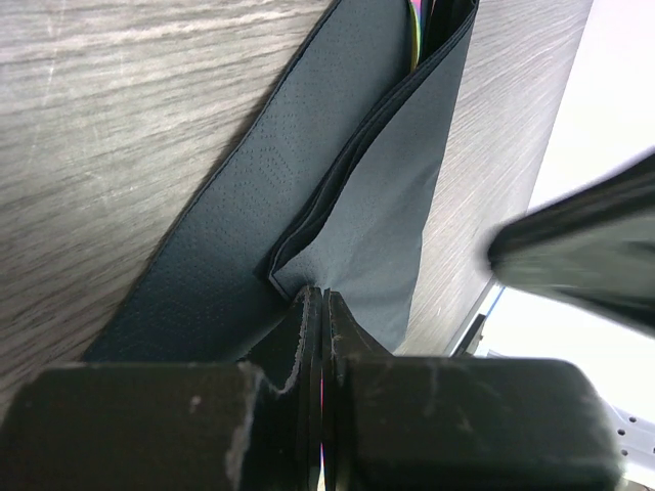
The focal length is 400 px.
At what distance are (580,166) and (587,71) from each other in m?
0.132

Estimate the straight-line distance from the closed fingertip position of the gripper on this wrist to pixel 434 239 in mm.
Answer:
143

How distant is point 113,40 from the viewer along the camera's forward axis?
2.75 inches

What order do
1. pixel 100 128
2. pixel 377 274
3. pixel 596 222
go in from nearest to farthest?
pixel 100 128, pixel 596 222, pixel 377 274

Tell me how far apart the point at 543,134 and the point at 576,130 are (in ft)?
0.268

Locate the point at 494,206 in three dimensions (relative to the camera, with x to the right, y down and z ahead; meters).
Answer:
(0.167, -0.042, 0.401)

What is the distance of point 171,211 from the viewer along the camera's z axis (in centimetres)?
9.2

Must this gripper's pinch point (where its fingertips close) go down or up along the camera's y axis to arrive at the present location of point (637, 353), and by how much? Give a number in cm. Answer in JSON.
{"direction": "down", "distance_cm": 16.2}

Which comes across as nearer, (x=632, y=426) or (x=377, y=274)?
(x=377, y=274)

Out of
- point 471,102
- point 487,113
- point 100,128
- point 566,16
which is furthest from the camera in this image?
point 566,16

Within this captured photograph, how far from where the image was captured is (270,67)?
0.101m

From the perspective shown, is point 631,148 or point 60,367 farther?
point 631,148

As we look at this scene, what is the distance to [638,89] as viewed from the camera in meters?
0.503

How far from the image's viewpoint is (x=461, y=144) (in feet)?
0.811

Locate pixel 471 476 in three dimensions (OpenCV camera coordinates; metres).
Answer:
(0.010, 0.016, 0.029)

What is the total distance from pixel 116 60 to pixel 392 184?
0.116 meters

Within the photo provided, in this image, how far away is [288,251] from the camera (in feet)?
0.426

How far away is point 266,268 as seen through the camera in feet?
0.415

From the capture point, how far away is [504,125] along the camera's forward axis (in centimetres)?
32.2

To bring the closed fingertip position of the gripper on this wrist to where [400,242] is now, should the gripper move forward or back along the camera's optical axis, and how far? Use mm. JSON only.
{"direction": "forward", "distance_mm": 51}

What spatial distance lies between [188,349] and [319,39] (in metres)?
0.094

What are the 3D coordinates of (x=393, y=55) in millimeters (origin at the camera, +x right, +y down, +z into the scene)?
(23, -69, 143)

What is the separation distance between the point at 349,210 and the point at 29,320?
10.2cm

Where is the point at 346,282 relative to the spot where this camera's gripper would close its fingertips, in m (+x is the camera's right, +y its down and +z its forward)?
(0.011, -0.003, 0.023)

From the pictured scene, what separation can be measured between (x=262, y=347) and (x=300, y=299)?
0.137 feet

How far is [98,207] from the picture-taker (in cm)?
7.8

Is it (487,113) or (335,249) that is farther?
(487,113)
